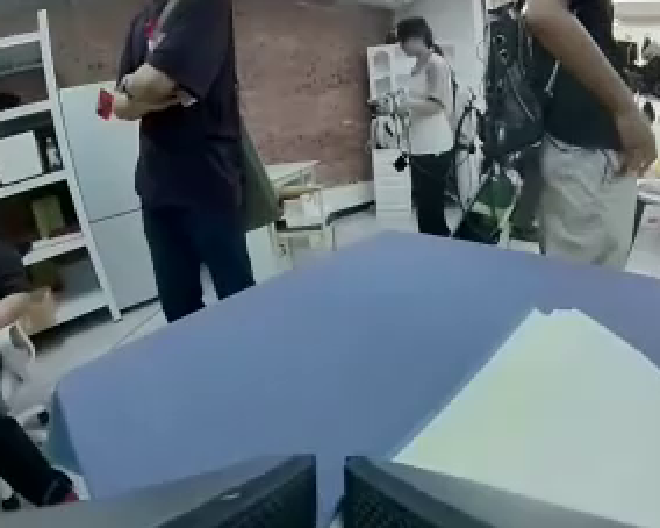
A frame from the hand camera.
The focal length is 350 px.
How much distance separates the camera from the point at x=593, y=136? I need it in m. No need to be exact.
0.70 meters
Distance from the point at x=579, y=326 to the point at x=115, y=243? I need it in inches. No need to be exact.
100 inches
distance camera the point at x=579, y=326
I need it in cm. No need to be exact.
31 centimeters
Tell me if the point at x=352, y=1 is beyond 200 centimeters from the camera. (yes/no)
yes
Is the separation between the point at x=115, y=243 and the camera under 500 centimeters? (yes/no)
yes
